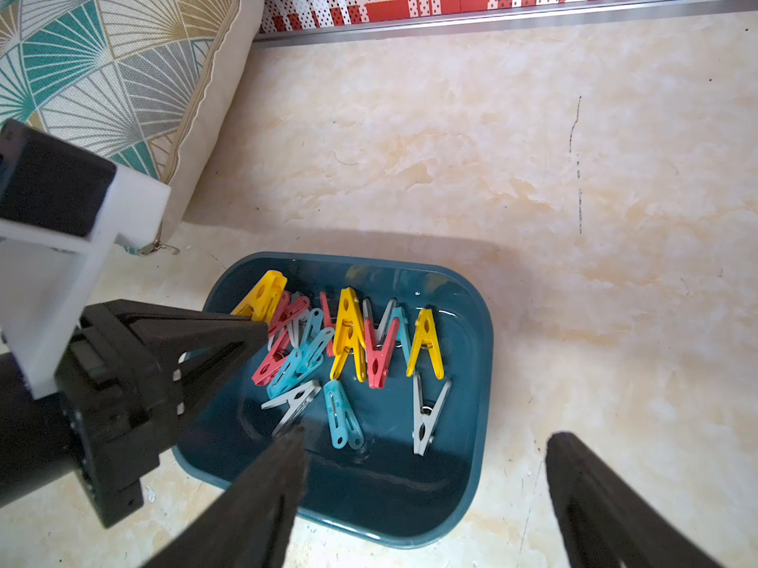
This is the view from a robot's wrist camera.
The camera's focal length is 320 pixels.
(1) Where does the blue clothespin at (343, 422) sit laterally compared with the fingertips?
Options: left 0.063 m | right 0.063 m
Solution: left 0.063 m
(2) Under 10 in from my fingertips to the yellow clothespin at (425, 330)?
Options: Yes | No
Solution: Yes
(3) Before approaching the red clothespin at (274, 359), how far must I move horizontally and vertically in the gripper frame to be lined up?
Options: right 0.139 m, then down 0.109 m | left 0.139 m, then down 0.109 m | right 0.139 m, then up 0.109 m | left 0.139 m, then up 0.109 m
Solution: left 0.139 m, then down 0.109 m
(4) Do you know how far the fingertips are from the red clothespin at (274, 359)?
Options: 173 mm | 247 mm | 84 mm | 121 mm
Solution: 247 mm
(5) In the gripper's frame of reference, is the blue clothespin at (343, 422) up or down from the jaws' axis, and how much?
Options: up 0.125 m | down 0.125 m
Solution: down 0.125 m
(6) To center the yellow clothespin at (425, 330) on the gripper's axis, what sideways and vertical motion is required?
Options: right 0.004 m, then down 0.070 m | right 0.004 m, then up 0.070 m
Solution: right 0.004 m, then down 0.070 m
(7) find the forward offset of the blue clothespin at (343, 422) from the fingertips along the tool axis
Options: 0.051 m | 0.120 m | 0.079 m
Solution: 0.120 m
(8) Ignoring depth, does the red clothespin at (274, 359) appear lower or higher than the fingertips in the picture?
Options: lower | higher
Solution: higher
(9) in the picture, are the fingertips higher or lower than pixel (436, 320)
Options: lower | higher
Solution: lower
